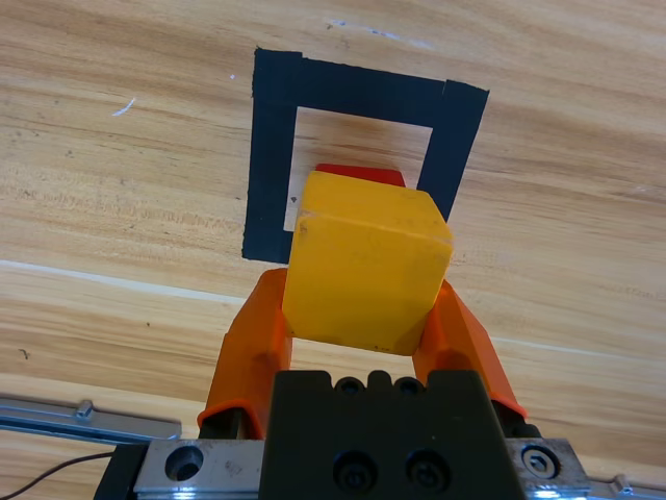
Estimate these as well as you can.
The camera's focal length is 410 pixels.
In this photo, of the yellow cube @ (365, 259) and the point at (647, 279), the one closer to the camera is the yellow cube @ (365, 259).
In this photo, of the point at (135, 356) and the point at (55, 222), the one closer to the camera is the point at (55, 222).
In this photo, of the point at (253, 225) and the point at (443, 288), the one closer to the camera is the point at (443, 288).
